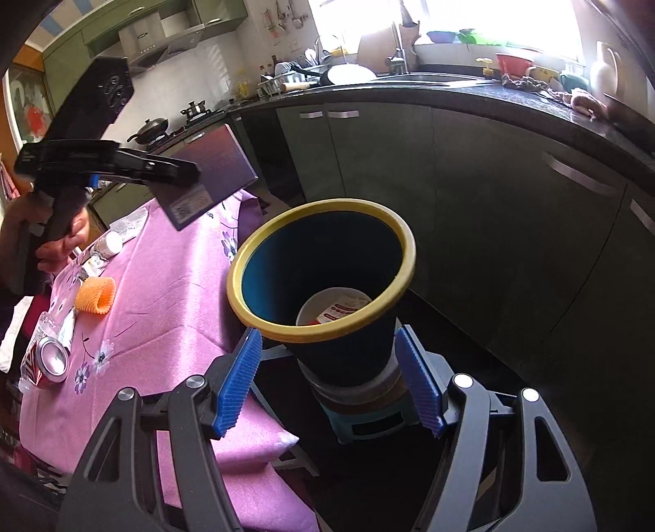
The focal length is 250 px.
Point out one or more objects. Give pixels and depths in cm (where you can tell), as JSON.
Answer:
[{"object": "white pill bottle", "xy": [109, 244], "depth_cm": 35.8}, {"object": "white cup", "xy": [312, 306], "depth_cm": 41.8}, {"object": "yellow-rimmed bin", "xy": [324, 270], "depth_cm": 41.9}, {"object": "small stool", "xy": [369, 422]}, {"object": "drink can", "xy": [51, 360]}, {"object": "orange foam net", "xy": [95, 295]}]

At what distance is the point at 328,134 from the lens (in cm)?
76.0

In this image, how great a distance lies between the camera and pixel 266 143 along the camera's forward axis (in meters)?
1.276

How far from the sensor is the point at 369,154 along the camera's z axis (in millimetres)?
659

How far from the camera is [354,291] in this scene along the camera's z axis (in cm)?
41.9

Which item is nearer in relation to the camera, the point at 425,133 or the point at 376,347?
the point at 376,347

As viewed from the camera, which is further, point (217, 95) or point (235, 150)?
point (217, 95)

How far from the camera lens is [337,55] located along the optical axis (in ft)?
3.409

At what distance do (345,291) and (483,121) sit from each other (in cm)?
39.6

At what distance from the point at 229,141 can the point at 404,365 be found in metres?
0.183

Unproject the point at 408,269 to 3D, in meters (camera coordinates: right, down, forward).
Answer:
(0.083, 0.000, 0.241)

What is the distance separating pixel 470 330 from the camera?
70.3 cm

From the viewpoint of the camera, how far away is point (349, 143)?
0.695 m

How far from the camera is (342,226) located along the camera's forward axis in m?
0.375

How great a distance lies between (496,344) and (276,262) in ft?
2.257

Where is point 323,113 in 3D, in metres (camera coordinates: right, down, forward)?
(-0.004, -0.504, 0.701)

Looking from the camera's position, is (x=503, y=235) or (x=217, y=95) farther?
(x=217, y=95)

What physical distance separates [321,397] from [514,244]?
1.676 feet
